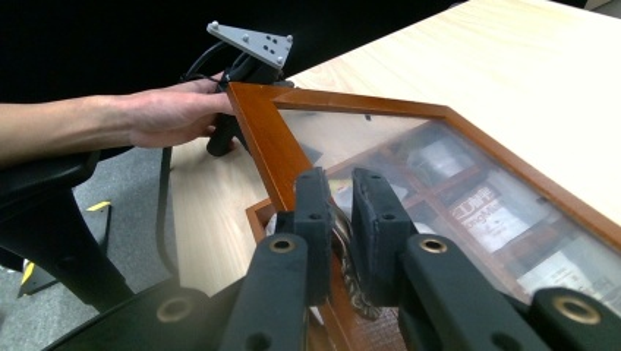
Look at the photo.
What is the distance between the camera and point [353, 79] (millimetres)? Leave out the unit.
464

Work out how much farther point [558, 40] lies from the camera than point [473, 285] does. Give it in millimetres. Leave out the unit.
346

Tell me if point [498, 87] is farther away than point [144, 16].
No

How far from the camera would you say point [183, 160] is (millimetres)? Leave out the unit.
435

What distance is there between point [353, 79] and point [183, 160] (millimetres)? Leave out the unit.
266

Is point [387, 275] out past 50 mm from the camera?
Yes

